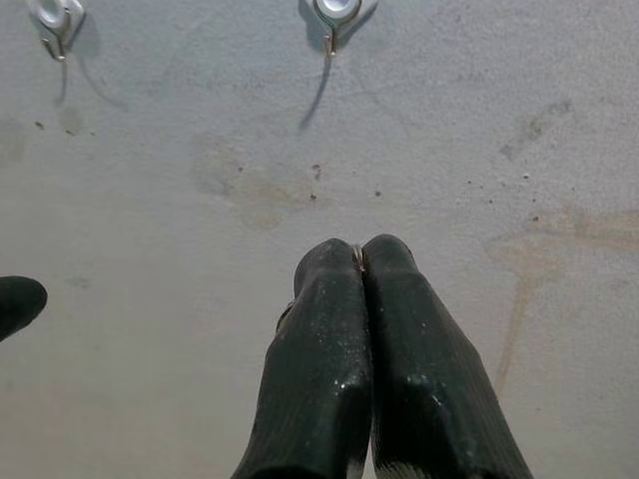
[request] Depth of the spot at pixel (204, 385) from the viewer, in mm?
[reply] 479 millimetres
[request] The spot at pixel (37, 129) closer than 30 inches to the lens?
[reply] yes
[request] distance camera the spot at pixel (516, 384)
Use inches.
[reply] 14.3 inches
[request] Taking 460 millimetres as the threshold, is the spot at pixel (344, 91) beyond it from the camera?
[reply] no
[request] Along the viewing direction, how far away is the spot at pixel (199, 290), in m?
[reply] 0.421 metres
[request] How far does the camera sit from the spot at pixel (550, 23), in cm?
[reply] 25.0 centimetres
